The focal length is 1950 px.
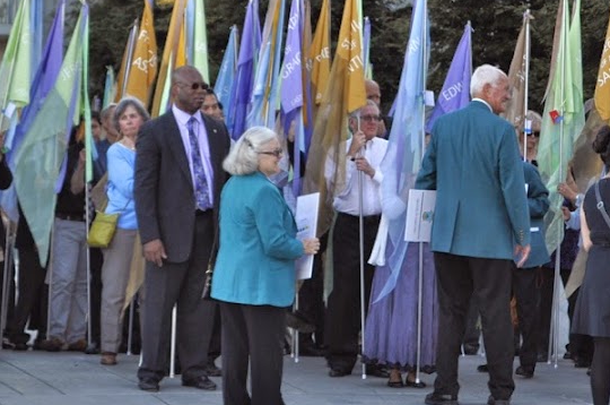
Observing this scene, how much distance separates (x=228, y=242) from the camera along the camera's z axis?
448 inches

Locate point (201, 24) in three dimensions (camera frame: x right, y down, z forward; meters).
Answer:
(-0.86, -1.49, 16.37)

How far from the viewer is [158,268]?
1301 cm

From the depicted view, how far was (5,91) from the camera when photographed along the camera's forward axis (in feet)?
55.2

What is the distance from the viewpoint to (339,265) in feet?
46.3

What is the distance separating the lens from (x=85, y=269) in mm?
16144

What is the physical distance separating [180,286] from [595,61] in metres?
16.0

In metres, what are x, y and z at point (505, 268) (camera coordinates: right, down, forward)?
(1.26, 0.42, 12.23)

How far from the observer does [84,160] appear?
1629cm

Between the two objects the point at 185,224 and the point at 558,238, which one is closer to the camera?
the point at 185,224

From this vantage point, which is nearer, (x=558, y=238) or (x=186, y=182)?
(x=186, y=182)

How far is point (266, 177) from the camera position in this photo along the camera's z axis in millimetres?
11403

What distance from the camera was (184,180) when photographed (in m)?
12.9

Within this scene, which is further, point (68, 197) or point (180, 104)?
point (68, 197)

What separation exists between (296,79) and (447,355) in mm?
3555

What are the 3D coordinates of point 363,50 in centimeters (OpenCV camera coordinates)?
(47, -123, 1579)

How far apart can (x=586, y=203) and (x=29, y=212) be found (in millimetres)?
6297

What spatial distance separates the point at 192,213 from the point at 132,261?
2.29 metres

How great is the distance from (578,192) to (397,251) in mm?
1715

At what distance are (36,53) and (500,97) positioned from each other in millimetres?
6138

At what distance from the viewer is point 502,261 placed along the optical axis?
12201 mm
